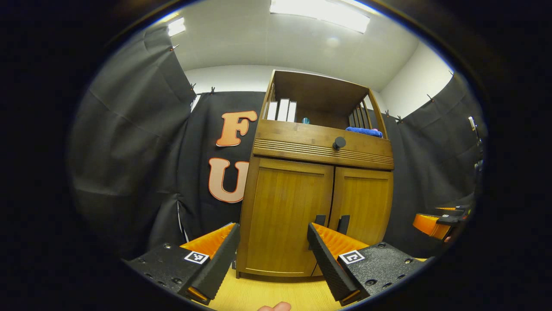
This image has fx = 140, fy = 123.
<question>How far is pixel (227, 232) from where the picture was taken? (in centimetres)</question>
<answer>12.0 centimetres.</answer>
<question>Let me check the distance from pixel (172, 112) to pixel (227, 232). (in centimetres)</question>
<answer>100.3 centimetres.</answer>
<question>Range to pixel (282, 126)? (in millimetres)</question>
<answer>483 millimetres.</answer>
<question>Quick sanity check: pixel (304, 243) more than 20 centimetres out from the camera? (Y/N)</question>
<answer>Y.</answer>
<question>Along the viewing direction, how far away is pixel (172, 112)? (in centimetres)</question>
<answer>71.6 centimetres.</answer>
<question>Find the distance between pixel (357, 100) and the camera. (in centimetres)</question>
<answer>71.6 centimetres.</answer>
